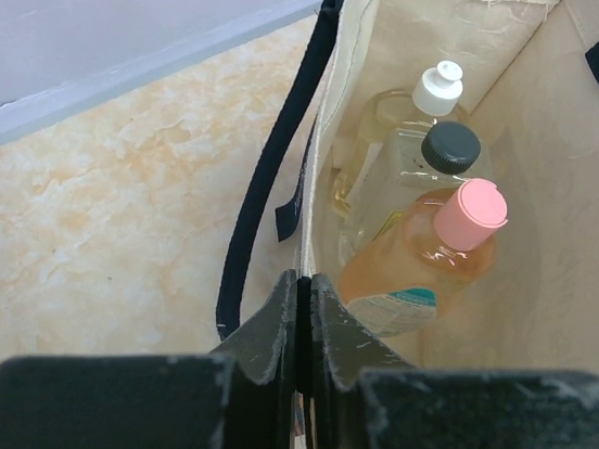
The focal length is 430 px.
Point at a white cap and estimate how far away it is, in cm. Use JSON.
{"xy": [436, 93], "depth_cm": 28.8}
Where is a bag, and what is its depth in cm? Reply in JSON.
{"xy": [548, 43], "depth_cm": 28.5}
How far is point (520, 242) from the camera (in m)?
0.287
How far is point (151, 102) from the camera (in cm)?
47.2
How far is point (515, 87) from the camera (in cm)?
30.8
